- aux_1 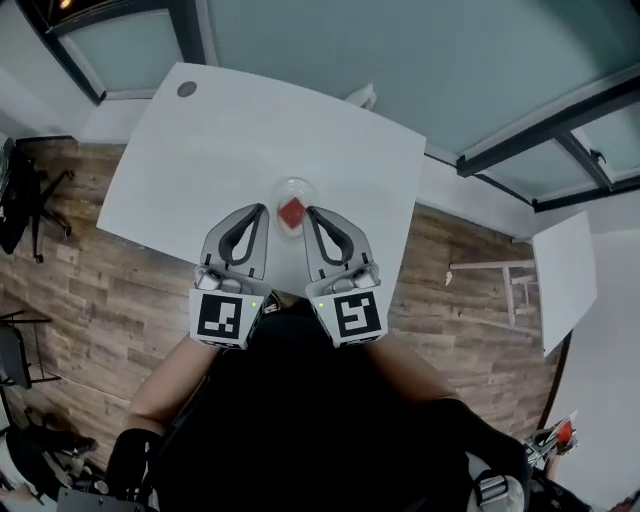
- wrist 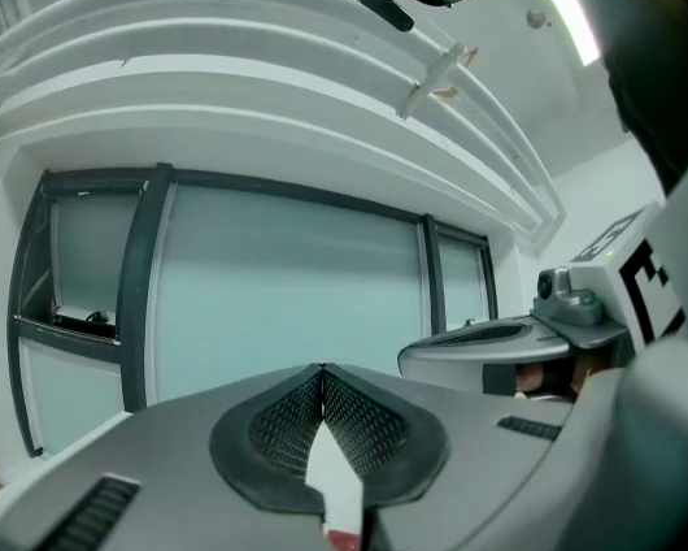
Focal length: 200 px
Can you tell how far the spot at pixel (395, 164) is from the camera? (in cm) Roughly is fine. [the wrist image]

96 centimetres

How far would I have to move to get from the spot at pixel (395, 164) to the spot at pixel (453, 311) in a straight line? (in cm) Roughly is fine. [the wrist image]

115 centimetres

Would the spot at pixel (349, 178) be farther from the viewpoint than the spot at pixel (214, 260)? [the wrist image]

yes

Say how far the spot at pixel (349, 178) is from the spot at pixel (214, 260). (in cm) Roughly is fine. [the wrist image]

80 centimetres

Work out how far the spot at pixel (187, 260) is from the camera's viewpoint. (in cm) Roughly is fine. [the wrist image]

75 centimetres

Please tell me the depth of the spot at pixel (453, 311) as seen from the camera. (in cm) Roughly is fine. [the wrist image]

145 centimetres

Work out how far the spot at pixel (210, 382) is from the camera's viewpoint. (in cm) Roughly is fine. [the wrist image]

71 centimetres

